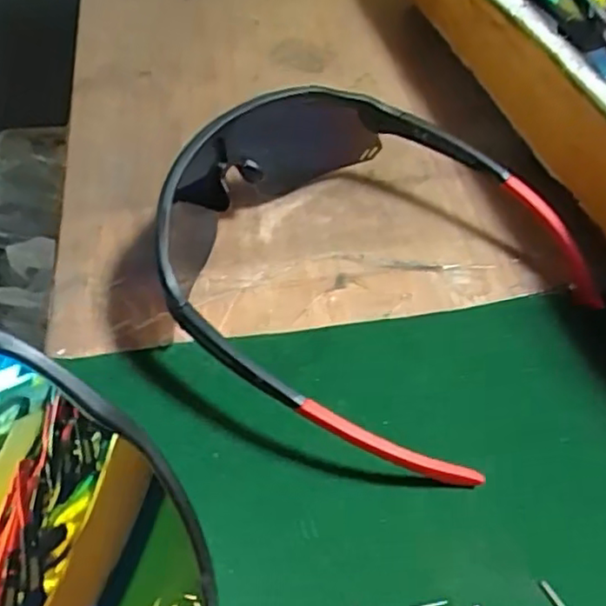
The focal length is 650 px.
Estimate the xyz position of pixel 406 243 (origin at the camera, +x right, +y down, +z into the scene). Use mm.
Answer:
(51, -30, 322)

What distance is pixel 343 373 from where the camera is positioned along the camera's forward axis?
27.3 centimetres

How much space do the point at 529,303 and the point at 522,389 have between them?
46 millimetres

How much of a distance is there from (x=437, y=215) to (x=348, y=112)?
6.8 cm

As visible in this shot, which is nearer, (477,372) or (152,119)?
(477,372)

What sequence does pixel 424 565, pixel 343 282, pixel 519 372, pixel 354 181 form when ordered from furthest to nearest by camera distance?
pixel 354 181 → pixel 343 282 → pixel 519 372 → pixel 424 565

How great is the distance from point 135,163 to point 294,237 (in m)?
0.105

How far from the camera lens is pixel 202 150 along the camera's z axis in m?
0.285

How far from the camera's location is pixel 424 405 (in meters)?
0.263

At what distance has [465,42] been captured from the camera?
39.2 cm

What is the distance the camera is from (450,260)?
0.309 metres

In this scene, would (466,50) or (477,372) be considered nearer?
(477,372)

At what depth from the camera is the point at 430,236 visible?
0.322m

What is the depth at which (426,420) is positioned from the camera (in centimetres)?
25.9

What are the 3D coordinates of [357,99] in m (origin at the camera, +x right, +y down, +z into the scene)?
(0.026, -0.097, 0.314)

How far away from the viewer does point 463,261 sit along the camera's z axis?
30.9cm

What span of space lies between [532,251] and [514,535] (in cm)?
14.1

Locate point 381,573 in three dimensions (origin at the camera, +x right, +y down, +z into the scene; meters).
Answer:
(0.027, 0.094, 0.220)

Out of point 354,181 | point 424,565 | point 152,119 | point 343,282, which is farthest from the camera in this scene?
point 152,119

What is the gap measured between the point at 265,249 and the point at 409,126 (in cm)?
9.2

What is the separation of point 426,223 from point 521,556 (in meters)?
0.168

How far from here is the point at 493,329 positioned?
28.5cm

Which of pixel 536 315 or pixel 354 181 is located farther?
pixel 354 181
